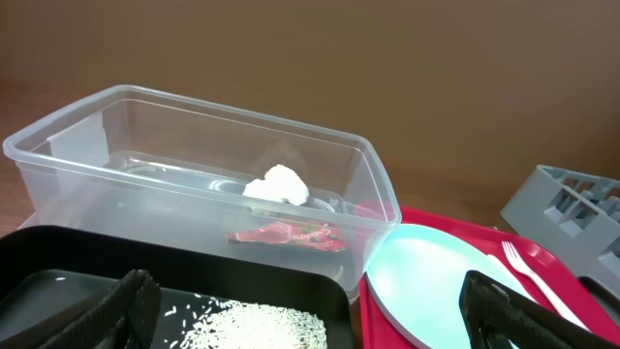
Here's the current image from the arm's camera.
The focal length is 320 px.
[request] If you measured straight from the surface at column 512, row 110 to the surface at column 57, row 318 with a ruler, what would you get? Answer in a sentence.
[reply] In the real scene, the surface at column 512, row 110 and the surface at column 57, row 318 are separated by 71.1 cm, point to point.
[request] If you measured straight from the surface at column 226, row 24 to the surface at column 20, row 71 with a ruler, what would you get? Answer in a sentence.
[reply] In the real scene, the surface at column 226, row 24 and the surface at column 20, row 71 are separated by 37.4 cm, point to point.
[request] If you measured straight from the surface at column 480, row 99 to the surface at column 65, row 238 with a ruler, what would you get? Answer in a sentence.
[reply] In the real scene, the surface at column 480, row 99 and the surface at column 65, row 238 are separated by 64.6 cm, point to point.
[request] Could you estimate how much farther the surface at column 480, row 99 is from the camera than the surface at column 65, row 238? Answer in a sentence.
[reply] How much farther the surface at column 480, row 99 is than the surface at column 65, row 238 from the camera: 33.4 cm.
